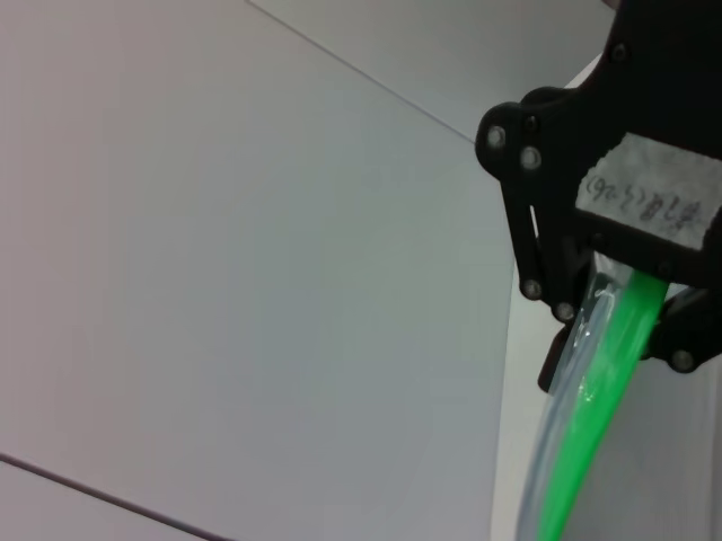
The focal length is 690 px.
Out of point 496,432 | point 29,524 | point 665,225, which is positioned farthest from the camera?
point 496,432

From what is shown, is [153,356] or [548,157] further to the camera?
[153,356]

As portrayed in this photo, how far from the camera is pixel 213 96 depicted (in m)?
0.406

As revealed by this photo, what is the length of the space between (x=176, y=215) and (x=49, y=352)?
3.77 inches

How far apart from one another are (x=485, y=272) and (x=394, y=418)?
127 millimetres

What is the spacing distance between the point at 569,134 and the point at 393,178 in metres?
0.362

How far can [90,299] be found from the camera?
336mm

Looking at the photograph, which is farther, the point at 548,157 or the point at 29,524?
the point at 29,524

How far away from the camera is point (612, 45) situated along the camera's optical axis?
8.5 centimetres

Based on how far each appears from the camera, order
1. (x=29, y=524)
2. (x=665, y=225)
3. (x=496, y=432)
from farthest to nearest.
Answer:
(x=496, y=432), (x=29, y=524), (x=665, y=225)

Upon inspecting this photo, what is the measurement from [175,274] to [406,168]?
0.579 feet

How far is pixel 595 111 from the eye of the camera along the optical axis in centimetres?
8.7

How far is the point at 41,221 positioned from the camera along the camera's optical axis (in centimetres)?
33.7

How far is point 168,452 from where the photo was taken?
1.078ft

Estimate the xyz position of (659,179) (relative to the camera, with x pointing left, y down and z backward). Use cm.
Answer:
(-3.8, -1.2, -8.6)

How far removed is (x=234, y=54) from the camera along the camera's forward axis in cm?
42.3

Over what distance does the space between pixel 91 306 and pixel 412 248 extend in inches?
7.74

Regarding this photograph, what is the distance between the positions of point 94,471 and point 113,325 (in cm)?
6.9

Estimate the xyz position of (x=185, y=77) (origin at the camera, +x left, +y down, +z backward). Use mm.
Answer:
(97, -114, -402)

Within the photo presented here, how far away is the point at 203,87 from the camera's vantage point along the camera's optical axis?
405mm

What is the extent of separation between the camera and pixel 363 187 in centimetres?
43.6

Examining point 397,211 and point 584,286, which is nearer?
point 584,286

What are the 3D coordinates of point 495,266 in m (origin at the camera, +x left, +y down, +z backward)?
(-0.097, -0.005, -0.467)
